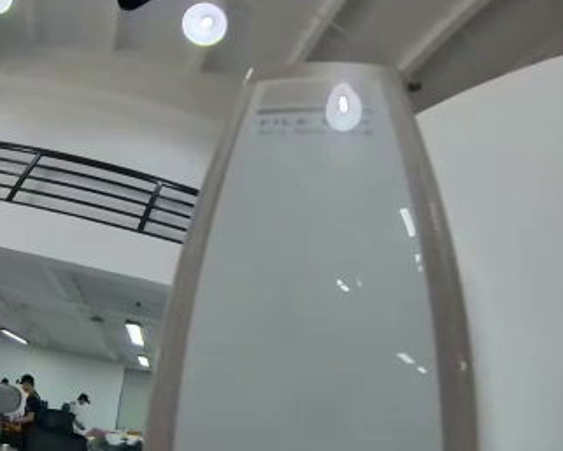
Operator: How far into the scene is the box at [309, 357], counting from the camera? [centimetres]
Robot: 6.1
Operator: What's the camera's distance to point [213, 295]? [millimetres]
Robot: 73
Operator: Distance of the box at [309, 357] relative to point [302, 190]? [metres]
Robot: 0.054
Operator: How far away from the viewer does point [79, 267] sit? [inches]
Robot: 84.0
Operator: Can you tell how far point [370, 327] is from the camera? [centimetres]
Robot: 6.4
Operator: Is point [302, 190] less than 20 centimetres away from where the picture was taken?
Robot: Yes
